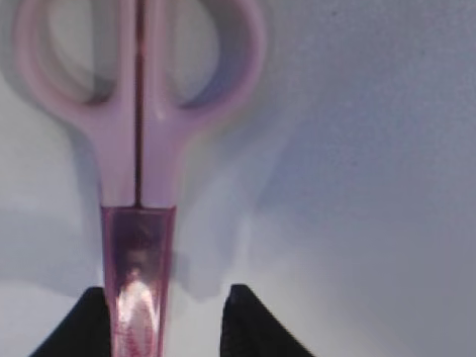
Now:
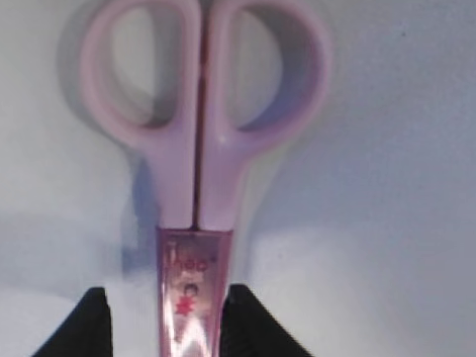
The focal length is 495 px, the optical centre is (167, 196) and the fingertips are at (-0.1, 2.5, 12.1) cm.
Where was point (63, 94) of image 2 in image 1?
[1, 72]
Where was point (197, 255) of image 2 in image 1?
[141, 233]
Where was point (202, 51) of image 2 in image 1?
[138, 27]
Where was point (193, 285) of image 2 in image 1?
[138, 263]
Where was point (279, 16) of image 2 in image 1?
out of view
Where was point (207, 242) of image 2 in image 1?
[150, 220]
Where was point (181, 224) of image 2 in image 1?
[124, 201]
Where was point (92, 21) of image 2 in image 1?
out of view
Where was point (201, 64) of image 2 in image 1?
[138, 40]
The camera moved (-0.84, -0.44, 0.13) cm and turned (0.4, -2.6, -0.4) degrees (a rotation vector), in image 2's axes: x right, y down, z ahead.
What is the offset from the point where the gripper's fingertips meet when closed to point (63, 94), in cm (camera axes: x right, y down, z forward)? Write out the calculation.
Match in image 1: (1, 72)
Lens distortion: small
Corrected for the turn = (1, 72) rotated by (-0.4, 2.6, 0.4) degrees = (27, 76)
Shift in x = 27 − 63 = -36 px
Pixels from centre = 27 − 167 = -140 px
Depth = (focal length × move right − pixels from centre × move ahead) / shift = (495 × (-0.84) − (-140) × 0.13) / (-36) = (-415.8 − (-18.2)) / (-36) = -397.6 / (-36) = 11.0 cm
Right of the camera = (x − centre x) × depth / focal length = (63 − 167) × 11.0 / 495 = -2.3 cm
Down from the camera = (y − centre y) × depth / focal length = (94 − 196) × 11.0 / 495 = -2.3 cm
Offset = (right, down, depth) − fingertips = (-2.3, -2.3, 11.0) − (-0.1, 2.5, 12.1) = (-2.2, -4.8, -1.1) cm
Between the fingers? no
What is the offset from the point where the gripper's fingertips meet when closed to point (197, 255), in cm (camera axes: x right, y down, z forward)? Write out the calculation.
Match in image 1: (141, 233)
Lens distortion: small
Corrected for the turn = (141, 233) rotated by (-0.4, 2.6, 0.4) degrees = (163, 236)
Shift in x = 163 − 197 = -34 px
Pixels from centre = 163 − 167 = -4 px
Depth = (focal length × move right − pixels from centre × move ahead) / shift = (495 × (-0.84) − (-4) × 0.13) / (-34) = (-415.8 − (-0.52)) / (-34) = -415.28 / (-34) = 12.2 cm
Right of the camera = (x − centre x) × depth / focal length = (197 − 167) × 12.2 / 495 = 0.7 cm
Down from the camera = (y − centre y) × depth / focal length = (255 − 196) × 12.2 / 495 = 1.5 cm
Offset = (right, down, depth) − fingertips = (0.7, 1.5, 12.2) − (-0.1, 2.5, 12.1) = (0.8, -1.0, 0.1) cm
Between the fingers? maybe
